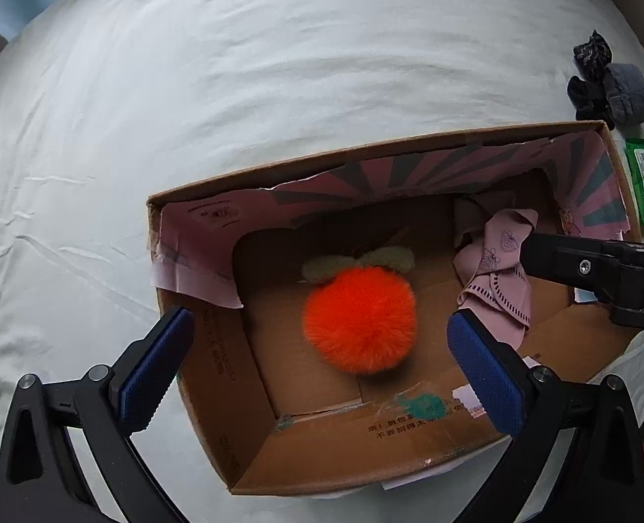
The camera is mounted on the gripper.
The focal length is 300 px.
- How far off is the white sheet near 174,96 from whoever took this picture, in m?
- Depth: 0.227m.
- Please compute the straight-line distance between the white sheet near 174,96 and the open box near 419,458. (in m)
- About 0.334m.
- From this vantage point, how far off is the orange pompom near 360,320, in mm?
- Somewhere near 164mm.
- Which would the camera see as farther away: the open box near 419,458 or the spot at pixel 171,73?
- The spot at pixel 171,73, it's more distant.
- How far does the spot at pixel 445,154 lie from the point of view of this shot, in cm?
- Close to 14.7cm.
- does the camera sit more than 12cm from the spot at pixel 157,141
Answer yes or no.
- Yes
